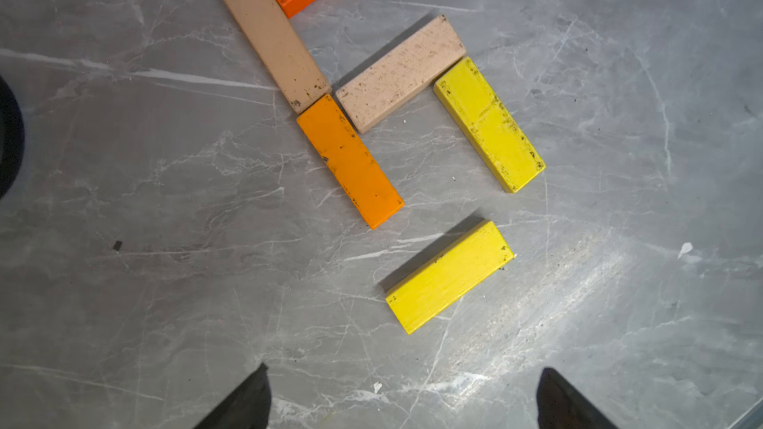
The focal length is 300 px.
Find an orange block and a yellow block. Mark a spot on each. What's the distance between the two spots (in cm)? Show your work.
Orange block: at (333, 136), depth ≈ 20.3 cm
Yellow block: at (473, 104), depth ≈ 20.4 cm
Difference in the image plane ≈ 9.7 cm
Depth difference = 20.4 - 20.3 = 0.1 cm
Straight-line distance = √(difference in the image plane² + depth difference²) = √(9.7² + 0.1²) = 9.7 cm
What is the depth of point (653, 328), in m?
0.225
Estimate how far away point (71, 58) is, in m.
0.213
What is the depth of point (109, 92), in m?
0.214
